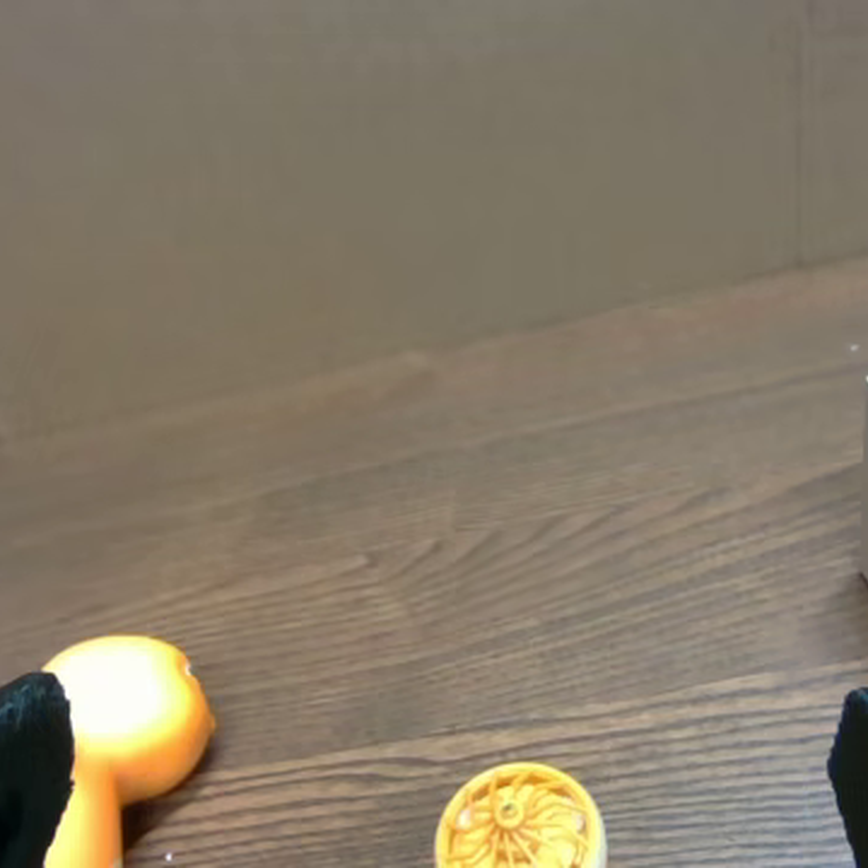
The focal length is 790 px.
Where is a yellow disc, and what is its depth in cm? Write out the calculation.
Location: (522, 816)
Edge pixels: (442, 814), (599, 814)
Size in the image = 599 - 442 = 157 px
Actual size: about 4.8 cm
Depth = focal length * actual size / size in the image = 790 * 4.8 / 157 = 24.2 cm
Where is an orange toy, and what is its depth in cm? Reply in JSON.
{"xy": [143, 722], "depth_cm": 27.9}
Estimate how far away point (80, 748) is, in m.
0.266
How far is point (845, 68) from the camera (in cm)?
52.1
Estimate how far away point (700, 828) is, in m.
0.246
